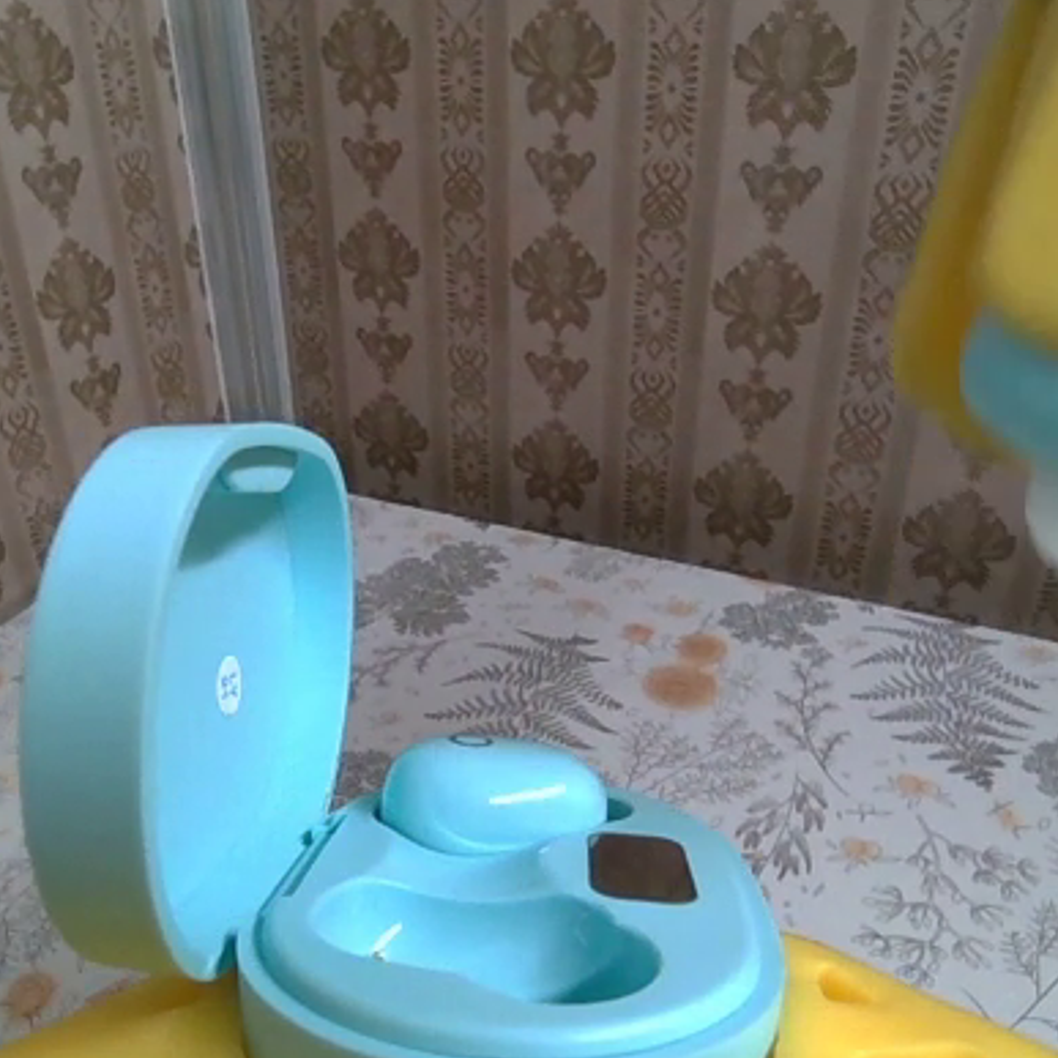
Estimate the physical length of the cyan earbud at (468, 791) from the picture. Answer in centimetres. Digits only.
2.0
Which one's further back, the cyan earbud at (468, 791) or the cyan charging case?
cyan earbud
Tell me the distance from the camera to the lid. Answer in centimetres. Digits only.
9.3
